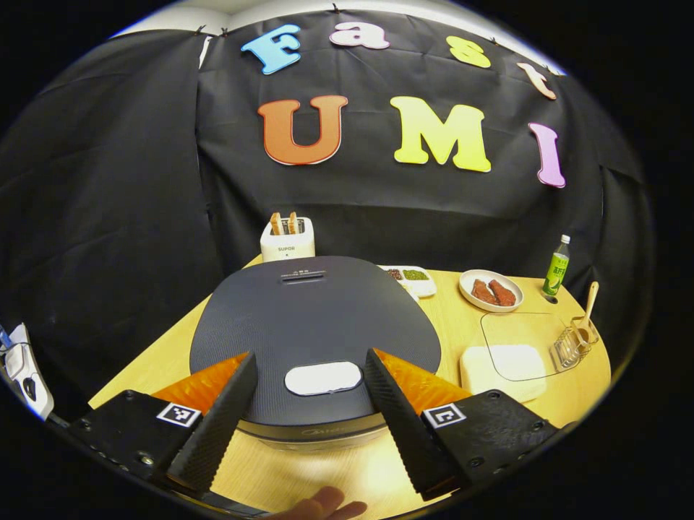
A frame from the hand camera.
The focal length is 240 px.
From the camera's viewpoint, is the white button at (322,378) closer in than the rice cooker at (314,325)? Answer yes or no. Yes
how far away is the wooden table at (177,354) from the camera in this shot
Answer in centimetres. 30.6 centimetres
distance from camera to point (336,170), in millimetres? 716 millimetres
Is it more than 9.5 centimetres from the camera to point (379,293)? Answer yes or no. Yes
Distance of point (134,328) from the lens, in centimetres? 52.9 centimetres
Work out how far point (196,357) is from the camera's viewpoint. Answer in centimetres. 13.0 centimetres
